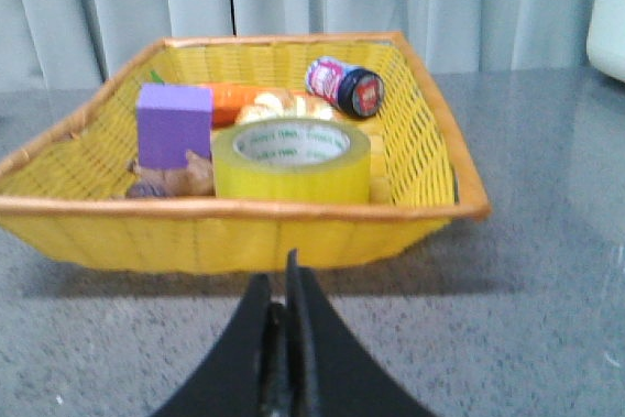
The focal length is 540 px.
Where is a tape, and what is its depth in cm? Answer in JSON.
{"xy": [321, 163], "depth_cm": 34.3}
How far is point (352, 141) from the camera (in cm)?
37.8
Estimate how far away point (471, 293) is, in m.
0.305
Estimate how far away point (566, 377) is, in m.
0.246
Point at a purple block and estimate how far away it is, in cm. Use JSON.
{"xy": [174, 113], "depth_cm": 43.6}
